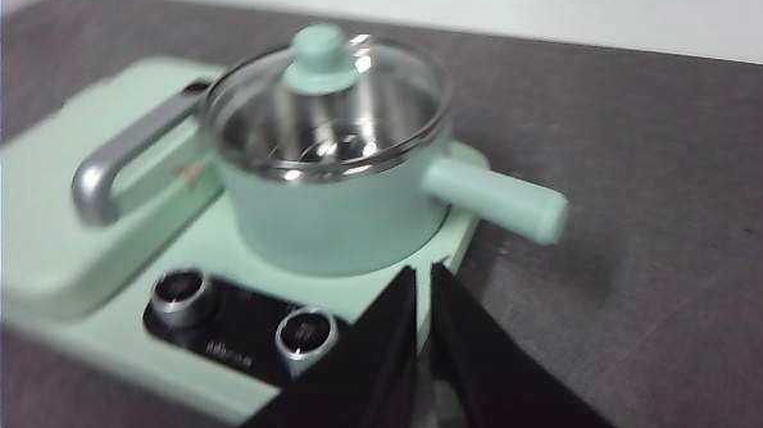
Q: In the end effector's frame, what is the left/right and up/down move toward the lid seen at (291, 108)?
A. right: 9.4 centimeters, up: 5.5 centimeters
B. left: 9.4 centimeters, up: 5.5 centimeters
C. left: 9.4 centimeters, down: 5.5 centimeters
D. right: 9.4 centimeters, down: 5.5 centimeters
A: C
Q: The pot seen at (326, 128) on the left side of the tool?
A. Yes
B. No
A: A
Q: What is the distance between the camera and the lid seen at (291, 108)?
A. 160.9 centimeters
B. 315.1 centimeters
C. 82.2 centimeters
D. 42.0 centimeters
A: D
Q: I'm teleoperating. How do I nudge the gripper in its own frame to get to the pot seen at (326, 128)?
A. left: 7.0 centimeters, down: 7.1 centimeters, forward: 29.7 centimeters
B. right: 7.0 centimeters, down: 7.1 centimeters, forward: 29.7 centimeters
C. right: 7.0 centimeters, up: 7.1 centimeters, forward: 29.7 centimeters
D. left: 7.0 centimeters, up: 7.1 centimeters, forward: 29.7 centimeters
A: A
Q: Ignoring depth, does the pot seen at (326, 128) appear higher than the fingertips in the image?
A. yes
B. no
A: A
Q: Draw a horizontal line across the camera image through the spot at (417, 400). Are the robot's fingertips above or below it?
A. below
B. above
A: B
